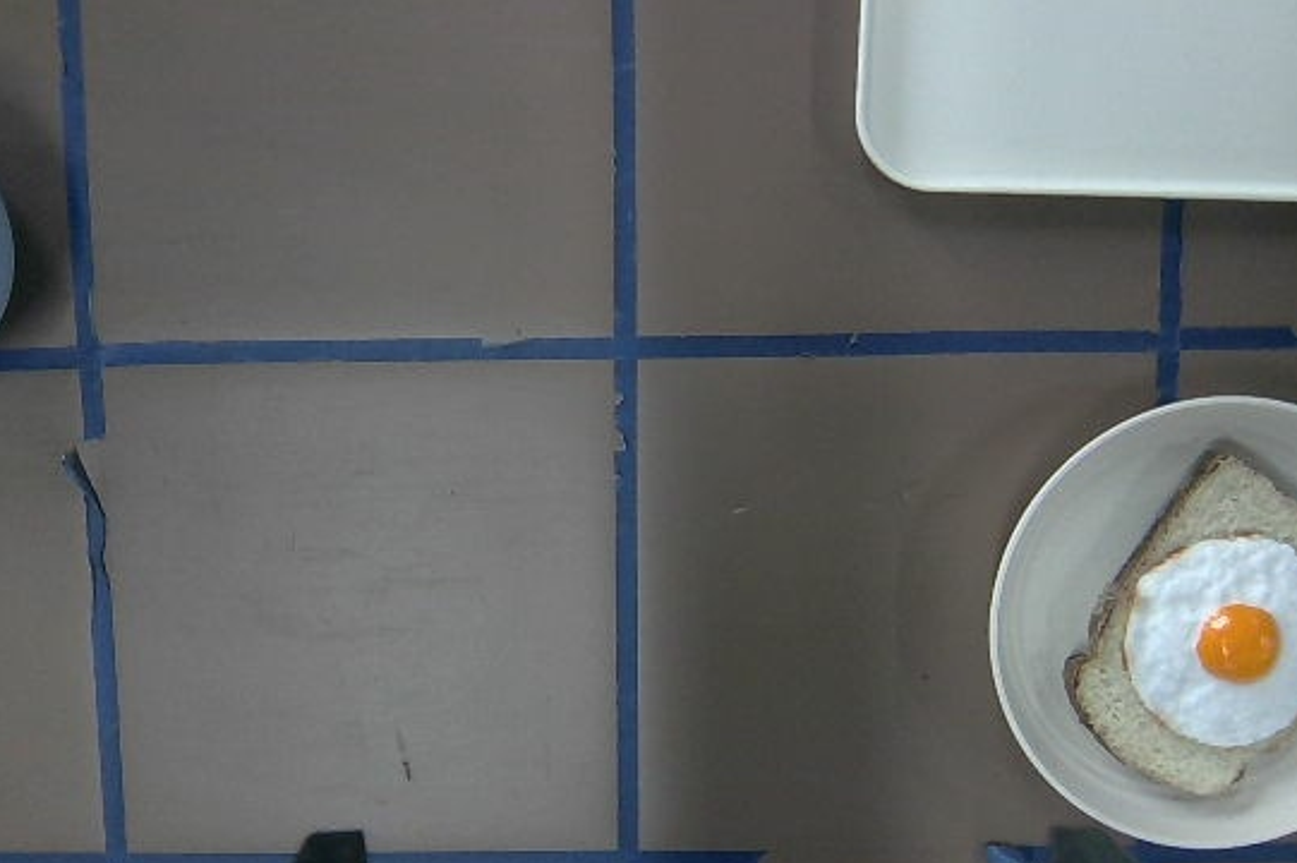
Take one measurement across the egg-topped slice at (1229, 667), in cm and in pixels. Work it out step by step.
True size ≈ 9.1 cm
Endpoints: (1229, 538), (1229, 744)
Size in the image = 744 − 538 = 206 px
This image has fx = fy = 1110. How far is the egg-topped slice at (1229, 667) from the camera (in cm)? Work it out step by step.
Distance from the camera = focal length × true size ÷ size in the image = 1110 × 9.1 ÷ 206 = 49.0 cm
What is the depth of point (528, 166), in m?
0.49
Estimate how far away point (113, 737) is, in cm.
51.6
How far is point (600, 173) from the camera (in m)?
0.49
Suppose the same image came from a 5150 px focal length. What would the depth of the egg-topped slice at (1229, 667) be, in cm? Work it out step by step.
Distance from the camera = focal length × true size ÷ size in the image = 5150 × 9.1 ÷ 206 = 227.5 cm
